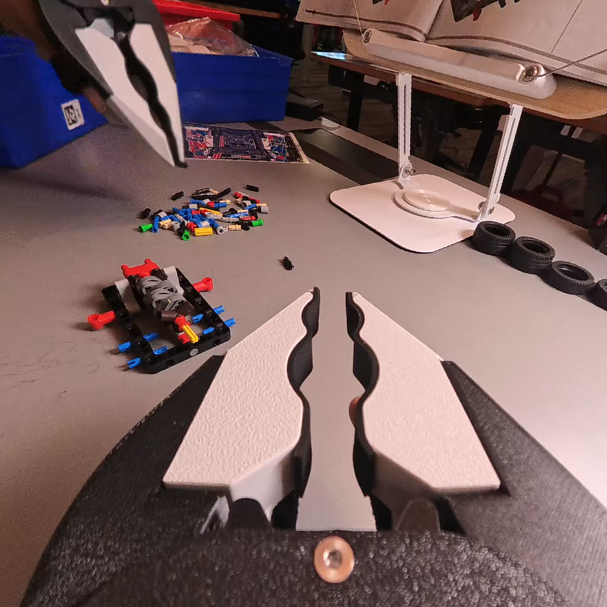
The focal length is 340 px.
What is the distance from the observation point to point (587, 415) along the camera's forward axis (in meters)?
0.20

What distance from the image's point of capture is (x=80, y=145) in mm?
516

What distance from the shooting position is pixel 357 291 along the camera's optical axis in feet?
0.98

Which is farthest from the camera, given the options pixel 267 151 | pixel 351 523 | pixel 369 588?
pixel 267 151

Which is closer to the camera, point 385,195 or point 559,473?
point 559,473

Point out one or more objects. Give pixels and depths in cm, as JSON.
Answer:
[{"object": "white stand", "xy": [420, 210], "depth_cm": 41.9}, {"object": "sticker sheet", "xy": [243, 143], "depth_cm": 58.7}, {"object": "lone black pin", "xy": [287, 263], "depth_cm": 31.8}, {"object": "partly built model", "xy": [161, 314], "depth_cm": 22.1}]

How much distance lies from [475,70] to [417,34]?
0.08 m

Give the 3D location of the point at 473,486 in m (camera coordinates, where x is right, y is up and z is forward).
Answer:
(0.032, -0.035, 0.058)

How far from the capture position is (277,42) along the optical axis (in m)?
3.40

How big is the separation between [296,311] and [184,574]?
8.0cm

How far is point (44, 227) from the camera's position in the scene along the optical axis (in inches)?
13.53

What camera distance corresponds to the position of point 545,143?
4.537 feet

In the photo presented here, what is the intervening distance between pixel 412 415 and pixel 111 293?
0.821 ft

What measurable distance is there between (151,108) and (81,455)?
28.6 centimetres

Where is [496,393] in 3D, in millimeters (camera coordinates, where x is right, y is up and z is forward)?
(136, -64, 217)

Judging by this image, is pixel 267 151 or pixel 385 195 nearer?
pixel 385 195

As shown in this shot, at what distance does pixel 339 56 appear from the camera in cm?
207.8

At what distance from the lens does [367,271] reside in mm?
324
